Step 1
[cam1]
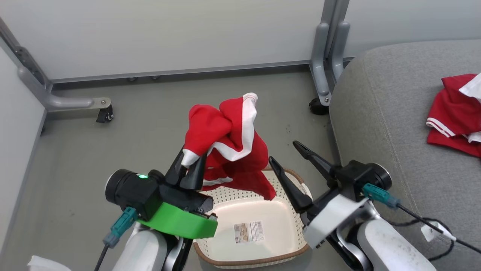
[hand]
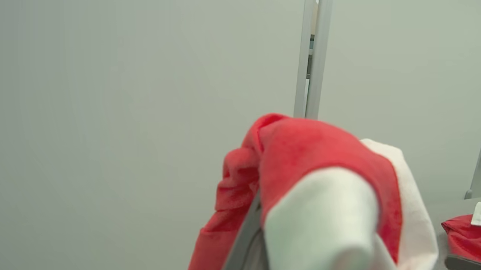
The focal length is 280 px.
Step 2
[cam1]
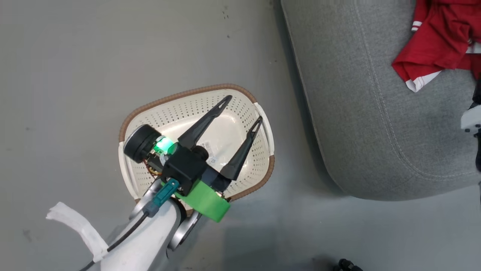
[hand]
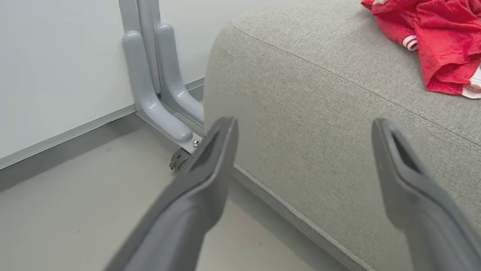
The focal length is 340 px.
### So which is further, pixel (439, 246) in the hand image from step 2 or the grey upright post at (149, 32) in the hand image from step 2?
The grey upright post at (149, 32) in the hand image from step 2.

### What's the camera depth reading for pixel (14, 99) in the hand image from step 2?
~59.2 cm.

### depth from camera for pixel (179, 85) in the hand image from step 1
~69.9 cm.

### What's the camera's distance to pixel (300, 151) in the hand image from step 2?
~41.9 cm.

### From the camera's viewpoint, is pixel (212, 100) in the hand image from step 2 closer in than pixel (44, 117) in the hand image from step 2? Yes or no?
Yes.

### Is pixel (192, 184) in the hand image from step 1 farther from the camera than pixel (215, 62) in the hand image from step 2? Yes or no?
Yes.

